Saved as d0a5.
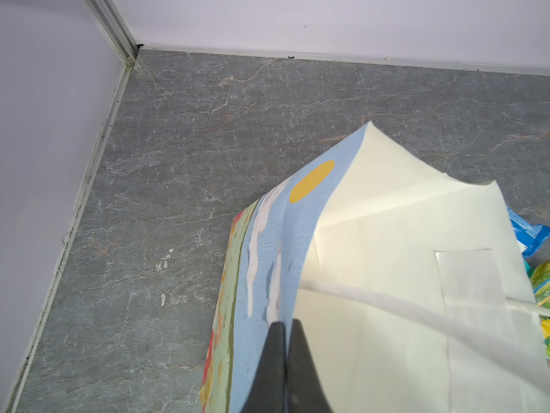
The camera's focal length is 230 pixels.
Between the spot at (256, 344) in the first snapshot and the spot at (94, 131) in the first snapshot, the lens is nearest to the spot at (256, 344) in the first snapshot.
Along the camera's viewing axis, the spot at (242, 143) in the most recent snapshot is 0.43 m out.
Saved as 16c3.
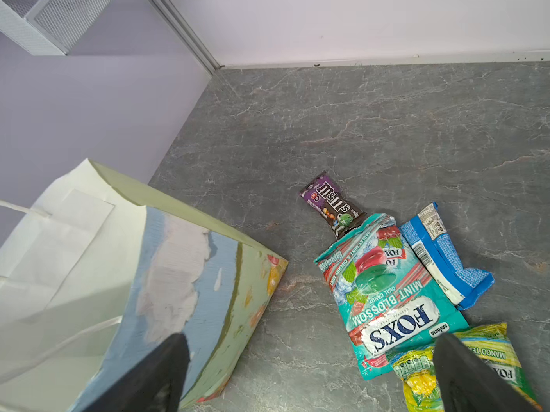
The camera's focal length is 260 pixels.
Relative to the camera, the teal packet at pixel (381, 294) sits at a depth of 0.32 m.
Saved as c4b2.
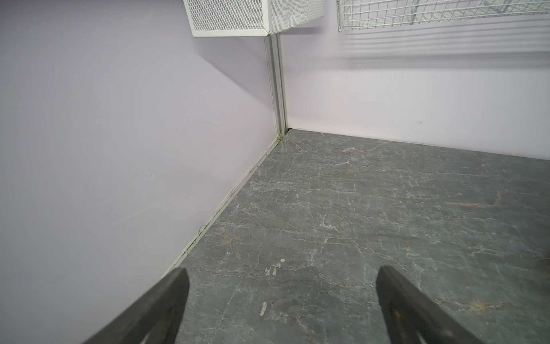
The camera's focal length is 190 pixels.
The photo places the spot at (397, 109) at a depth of 0.52 m.
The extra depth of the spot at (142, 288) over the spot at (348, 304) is 0.07 m.
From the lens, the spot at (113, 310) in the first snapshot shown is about 0.35 m away.
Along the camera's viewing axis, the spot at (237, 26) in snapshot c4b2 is 0.29 m out.
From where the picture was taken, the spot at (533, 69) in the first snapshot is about 0.49 m away.
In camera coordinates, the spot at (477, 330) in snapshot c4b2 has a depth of 0.22 m.
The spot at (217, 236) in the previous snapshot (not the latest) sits 0.27 m from the camera.
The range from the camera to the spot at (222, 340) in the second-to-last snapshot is 0.32 m.
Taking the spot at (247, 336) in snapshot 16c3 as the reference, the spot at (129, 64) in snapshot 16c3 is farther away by 0.28 m.
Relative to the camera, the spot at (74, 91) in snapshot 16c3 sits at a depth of 0.61 m.
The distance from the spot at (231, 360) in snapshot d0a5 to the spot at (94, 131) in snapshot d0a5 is 0.52 m.
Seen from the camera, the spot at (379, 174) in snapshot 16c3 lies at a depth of 0.42 m.
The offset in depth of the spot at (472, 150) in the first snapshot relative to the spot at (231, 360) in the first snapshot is 0.33 m.
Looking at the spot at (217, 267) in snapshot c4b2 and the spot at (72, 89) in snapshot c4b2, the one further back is the spot at (217, 267) in snapshot c4b2.
